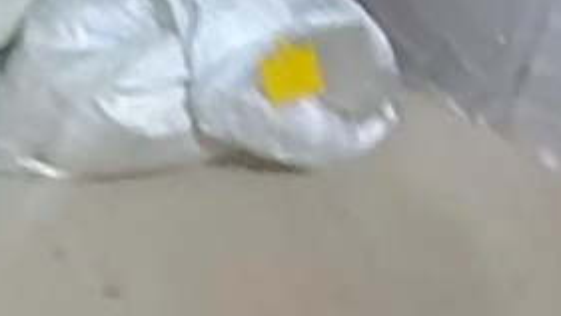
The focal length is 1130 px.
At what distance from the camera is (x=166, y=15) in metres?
1.649

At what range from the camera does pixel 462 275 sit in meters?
1.624

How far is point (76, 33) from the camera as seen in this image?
5.432 feet

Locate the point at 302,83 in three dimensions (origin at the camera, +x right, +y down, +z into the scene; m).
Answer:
(0.031, -0.107, 1.631)

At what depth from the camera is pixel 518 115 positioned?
1.842 meters

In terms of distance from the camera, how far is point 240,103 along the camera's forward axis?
1581 mm

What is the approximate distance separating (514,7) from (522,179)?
0.259 meters

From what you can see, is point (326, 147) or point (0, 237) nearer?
point (0, 237)

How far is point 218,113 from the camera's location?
1.597 meters

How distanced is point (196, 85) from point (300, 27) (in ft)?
0.550

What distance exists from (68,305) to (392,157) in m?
0.549

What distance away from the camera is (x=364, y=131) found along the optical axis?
1785 millimetres

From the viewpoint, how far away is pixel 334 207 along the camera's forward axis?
169.2 cm

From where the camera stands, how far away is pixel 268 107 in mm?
1613

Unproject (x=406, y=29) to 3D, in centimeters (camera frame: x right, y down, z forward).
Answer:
(20.1, -20.7, 185.5)

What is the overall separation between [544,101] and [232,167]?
507 mm

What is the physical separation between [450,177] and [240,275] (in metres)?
0.353

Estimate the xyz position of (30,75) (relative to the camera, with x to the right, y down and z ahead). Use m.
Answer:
(-0.362, -0.121, 1.612)

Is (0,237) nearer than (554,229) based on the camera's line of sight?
Yes

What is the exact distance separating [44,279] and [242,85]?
15.18 inches
